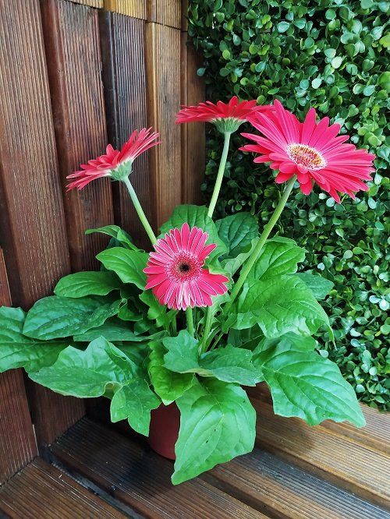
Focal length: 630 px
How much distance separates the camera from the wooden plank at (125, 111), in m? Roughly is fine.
Approx. 0.70 metres

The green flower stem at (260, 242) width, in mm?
Approx. 6 millimetres

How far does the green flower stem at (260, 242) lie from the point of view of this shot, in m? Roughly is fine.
Approx. 0.60 metres

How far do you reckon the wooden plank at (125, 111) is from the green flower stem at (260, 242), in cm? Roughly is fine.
Approx. 22 centimetres

